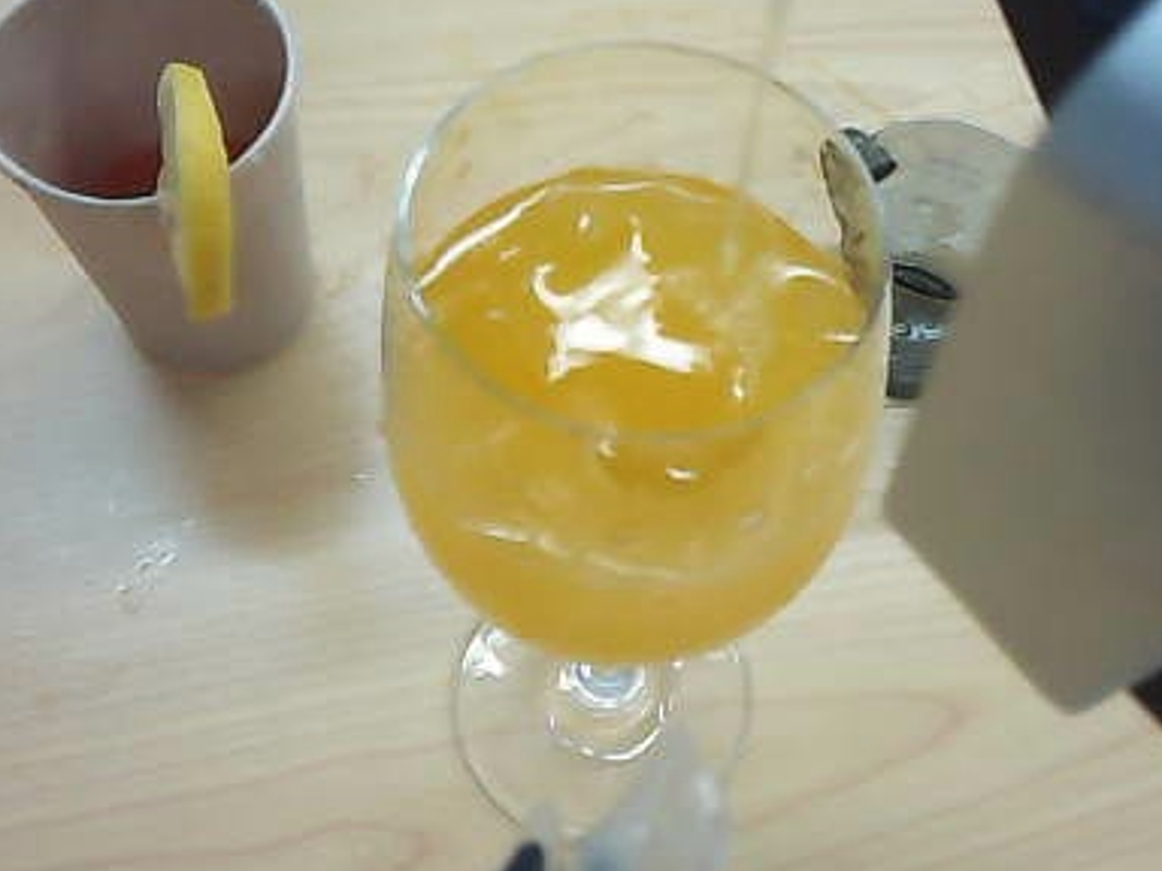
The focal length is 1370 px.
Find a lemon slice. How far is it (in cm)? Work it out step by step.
Position in the image: (198, 179)
Opposite edges: (188, 64), (203, 320)
Apparent size = √((203 - 188)² + (320 - 64)²) = 256 px
Actual size ≈ 5.3 cm
Distance = focal length · actual size / apparent size = 1370 · 5.3 / 256 = 28.4 cm
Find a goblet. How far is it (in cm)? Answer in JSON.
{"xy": [630, 382], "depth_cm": 18.7}
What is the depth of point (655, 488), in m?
0.181
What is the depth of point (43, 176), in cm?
34.3
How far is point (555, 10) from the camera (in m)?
0.463
